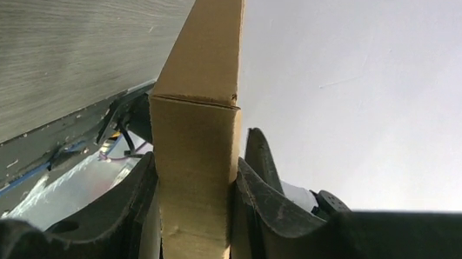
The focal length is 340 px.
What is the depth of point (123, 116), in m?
0.509
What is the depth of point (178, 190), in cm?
12.0
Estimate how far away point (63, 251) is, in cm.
4.3
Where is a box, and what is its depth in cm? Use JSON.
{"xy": [196, 115], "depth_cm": 10.4}
